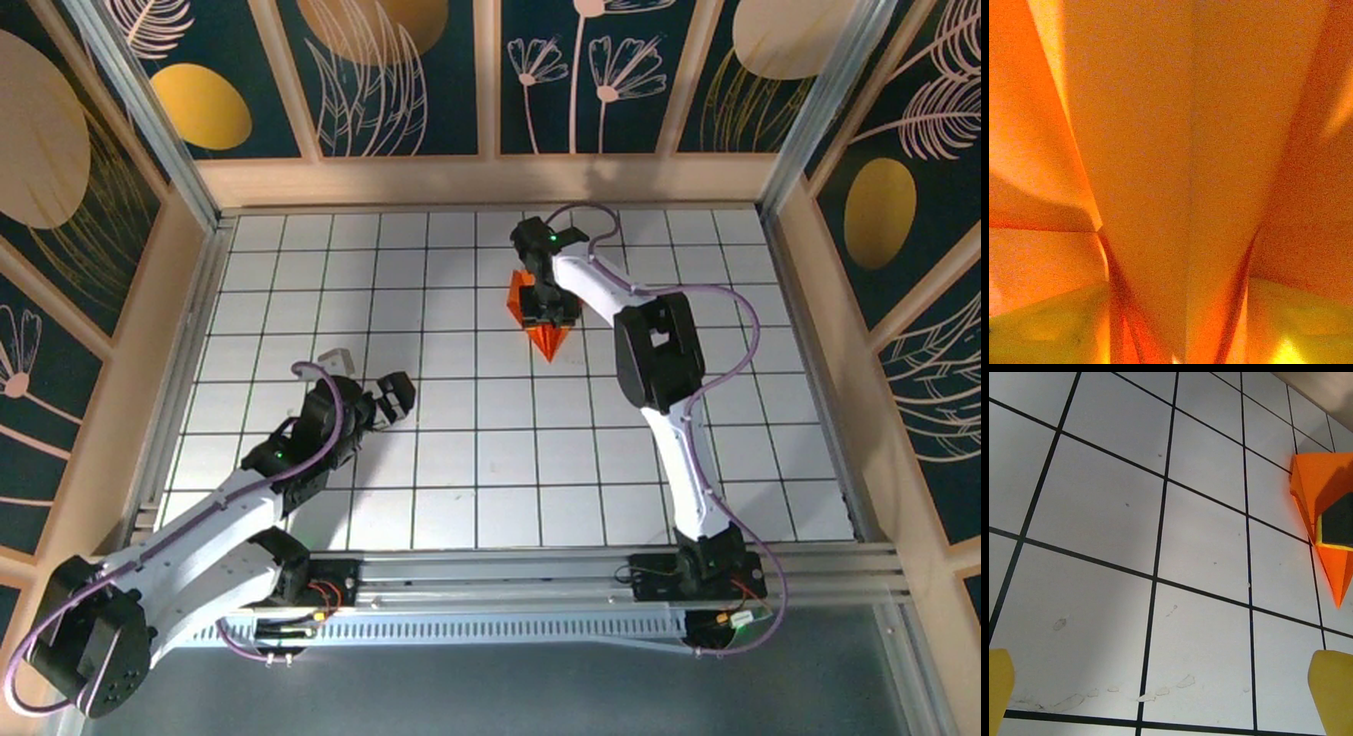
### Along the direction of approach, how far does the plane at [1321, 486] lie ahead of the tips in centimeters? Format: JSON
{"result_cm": 29.4}

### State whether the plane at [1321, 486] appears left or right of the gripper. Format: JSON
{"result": "right"}

